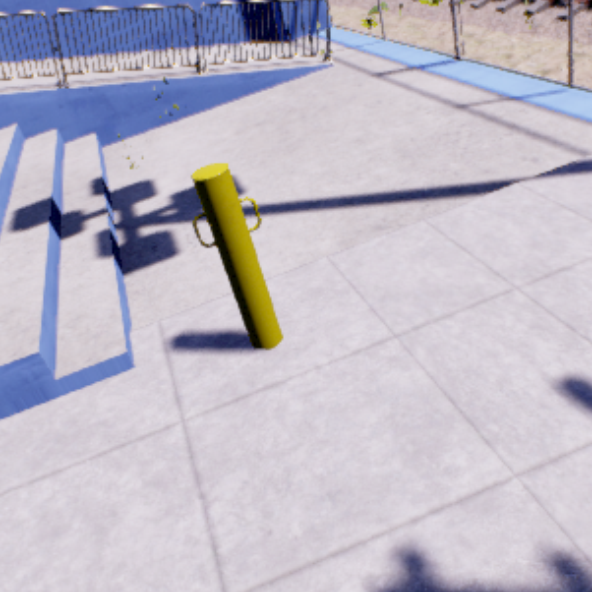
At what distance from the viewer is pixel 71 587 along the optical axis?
9.27 ft

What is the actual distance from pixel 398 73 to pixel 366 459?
7175mm

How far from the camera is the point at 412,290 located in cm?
421

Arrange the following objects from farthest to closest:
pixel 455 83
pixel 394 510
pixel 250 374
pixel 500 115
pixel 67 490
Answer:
1. pixel 455 83
2. pixel 500 115
3. pixel 250 374
4. pixel 67 490
5. pixel 394 510

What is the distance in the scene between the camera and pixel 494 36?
31.2ft

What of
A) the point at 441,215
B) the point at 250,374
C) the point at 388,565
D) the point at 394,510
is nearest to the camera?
the point at 388,565

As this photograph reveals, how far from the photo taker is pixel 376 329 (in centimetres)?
394

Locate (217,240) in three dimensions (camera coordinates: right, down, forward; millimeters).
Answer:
(-461, -307, 3662)

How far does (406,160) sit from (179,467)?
414 cm

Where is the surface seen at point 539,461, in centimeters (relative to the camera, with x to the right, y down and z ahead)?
(109, 75, 281)

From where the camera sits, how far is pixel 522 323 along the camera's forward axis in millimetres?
3645

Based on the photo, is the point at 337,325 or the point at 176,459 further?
the point at 337,325

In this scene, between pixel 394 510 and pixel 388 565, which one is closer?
pixel 388 565

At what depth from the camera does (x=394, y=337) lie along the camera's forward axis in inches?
151

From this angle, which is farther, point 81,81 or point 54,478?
point 81,81

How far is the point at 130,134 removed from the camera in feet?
32.3

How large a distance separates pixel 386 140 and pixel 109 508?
16.6ft

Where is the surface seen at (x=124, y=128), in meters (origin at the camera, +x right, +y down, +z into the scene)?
(-2.65, -2.54, 9.79)

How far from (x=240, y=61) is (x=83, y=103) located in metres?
2.52

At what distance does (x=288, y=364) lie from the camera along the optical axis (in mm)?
3853

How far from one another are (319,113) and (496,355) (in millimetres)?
5681

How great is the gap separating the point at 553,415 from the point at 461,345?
2.39 ft

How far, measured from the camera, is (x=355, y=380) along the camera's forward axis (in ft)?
11.7
